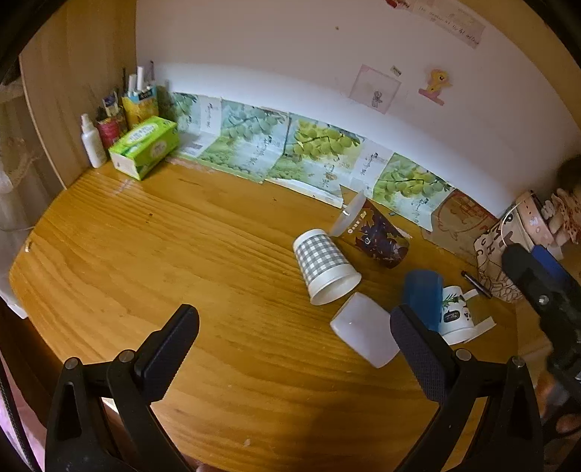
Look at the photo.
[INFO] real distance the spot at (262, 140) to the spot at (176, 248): 0.291 meters
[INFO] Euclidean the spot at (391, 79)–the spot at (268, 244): 0.337 meters
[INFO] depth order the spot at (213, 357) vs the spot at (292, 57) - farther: the spot at (292, 57)
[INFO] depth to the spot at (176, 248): 0.309 meters
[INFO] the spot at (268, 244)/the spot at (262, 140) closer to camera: the spot at (268, 244)
